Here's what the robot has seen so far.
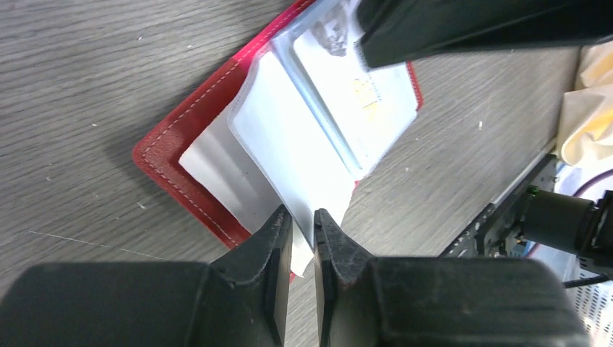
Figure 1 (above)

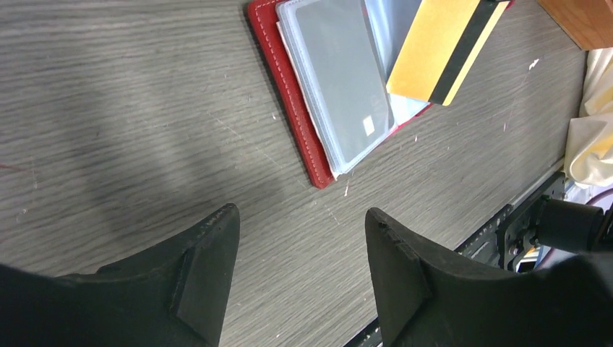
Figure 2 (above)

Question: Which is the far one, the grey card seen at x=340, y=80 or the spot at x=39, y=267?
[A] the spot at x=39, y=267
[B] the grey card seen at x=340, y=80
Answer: [B]

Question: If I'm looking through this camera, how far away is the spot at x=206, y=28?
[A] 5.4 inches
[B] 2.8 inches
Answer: [A]

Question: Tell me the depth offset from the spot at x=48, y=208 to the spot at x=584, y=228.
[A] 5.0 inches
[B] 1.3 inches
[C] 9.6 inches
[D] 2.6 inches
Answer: [C]

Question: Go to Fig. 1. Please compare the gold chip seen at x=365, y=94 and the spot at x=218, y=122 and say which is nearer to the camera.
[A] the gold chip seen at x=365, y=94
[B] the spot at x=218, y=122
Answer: [B]

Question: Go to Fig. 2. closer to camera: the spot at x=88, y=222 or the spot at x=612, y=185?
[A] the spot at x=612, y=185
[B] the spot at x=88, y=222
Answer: [B]

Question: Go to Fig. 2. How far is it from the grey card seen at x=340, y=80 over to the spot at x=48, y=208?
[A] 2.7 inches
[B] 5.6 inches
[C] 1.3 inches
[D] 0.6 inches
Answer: [B]

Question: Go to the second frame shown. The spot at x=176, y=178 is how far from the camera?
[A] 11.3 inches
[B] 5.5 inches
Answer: [B]

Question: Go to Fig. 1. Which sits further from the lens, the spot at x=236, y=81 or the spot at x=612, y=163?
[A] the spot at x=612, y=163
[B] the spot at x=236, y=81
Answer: [A]

